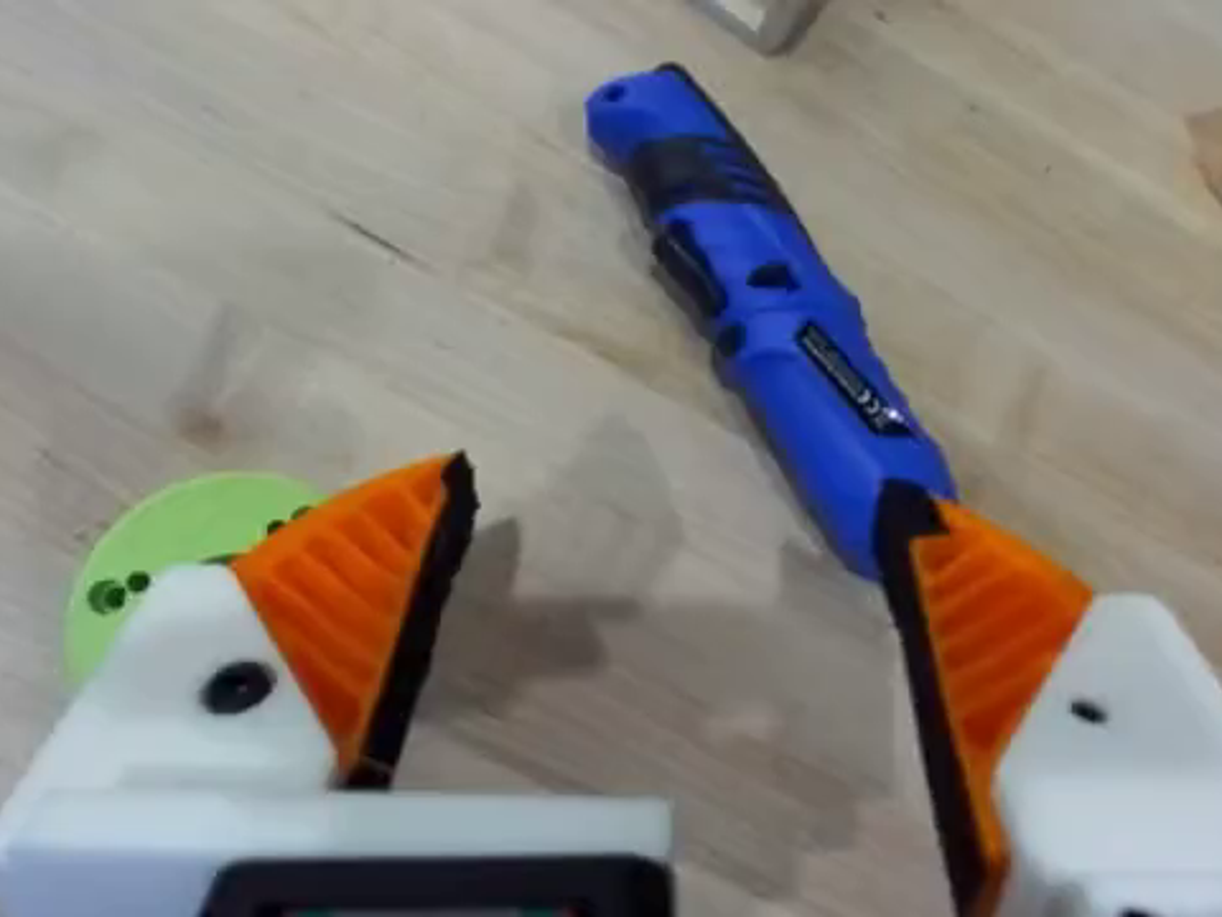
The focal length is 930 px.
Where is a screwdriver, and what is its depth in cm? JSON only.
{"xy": [770, 322], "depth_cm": 30.5}
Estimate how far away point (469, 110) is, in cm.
34.0
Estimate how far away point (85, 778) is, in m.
0.136
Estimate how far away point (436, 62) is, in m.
0.341
